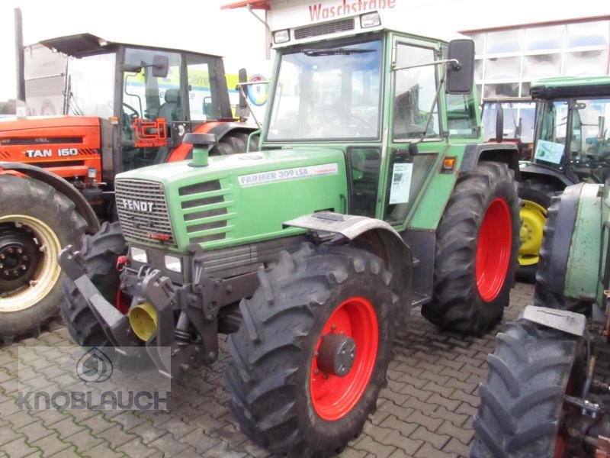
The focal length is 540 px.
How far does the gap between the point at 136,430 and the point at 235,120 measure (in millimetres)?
4742

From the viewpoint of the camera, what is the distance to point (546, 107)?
237 inches

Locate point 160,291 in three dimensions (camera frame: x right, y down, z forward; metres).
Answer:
(-0.72, 0.32, 2.71)

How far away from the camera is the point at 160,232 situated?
2.97m

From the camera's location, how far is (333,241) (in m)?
2.91

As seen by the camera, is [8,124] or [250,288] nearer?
[250,288]

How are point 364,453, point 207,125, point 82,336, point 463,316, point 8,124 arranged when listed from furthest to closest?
point 207,125, point 8,124, point 463,316, point 82,336, point 364,453

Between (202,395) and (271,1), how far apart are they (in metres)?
15.6

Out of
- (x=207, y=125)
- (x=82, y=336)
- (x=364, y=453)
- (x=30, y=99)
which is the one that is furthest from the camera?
(x=30, y=99)

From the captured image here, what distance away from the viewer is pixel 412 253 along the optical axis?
3.73 m

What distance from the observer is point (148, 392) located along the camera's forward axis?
3475 mm

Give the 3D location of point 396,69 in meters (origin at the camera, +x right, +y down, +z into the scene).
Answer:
(0.58, -1.00, 3.40)

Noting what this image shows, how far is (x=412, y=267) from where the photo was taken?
3434 millimetres

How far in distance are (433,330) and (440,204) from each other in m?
1.20

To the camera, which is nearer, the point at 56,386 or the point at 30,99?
the point at 56,386

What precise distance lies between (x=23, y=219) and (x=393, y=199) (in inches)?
117

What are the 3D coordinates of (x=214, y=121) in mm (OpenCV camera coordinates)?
(-1112, -1319, 6672)

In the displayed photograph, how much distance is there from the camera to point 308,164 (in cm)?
336

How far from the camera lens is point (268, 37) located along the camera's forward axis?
17453 mm

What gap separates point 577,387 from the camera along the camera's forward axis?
2307 mm

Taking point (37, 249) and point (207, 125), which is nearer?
point (37, 249)

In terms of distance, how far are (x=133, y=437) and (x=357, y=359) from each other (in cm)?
133

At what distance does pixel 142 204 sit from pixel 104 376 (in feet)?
4.58
